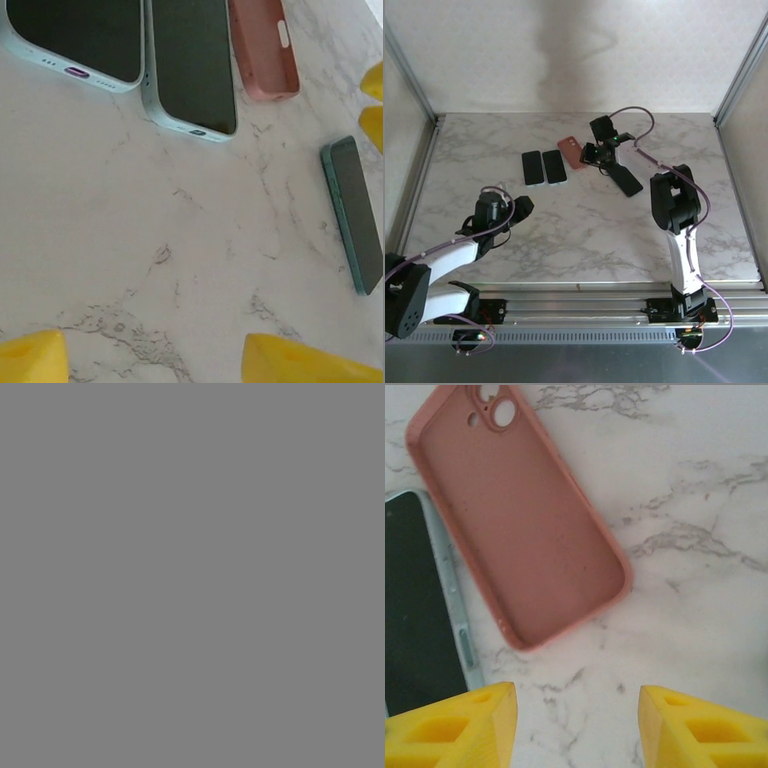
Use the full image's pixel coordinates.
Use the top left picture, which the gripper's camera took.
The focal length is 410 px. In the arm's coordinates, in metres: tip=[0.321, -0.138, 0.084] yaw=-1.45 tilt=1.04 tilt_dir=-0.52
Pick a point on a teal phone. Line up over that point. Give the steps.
Teal phone: at (356, 212)
Spot straight below the gripper: (7, 342)
Offset right in the picture ≈ 0.322 m
Offset up in the picture ≈ 0.112 m
Picture right, in the arm's axes = (cos(yaw), sin(yaw)) = (cos(-1.45), sin(-1.45)) = (0.121, -0.993)
Picture up, in the arm's axes = (-sin(yaw), cos(yaw)) = (0.993, 0.121)
Move = offset right * picture right + offset up * picture up = 0.322 * (0.121, -0.993) + 0.112 * (0.993, 0.121) = (0.150, -0.306) m
Goal = tip + move = (0.321, -0.138) + (0.150, -0.306) = (0.471, -0.444) m
Distance to move = sqrt(0.150^2 + (-0.306)^2) = 0.341 m
Lined up already (within 0.02 m)? 0.341 >= 0.02, so no
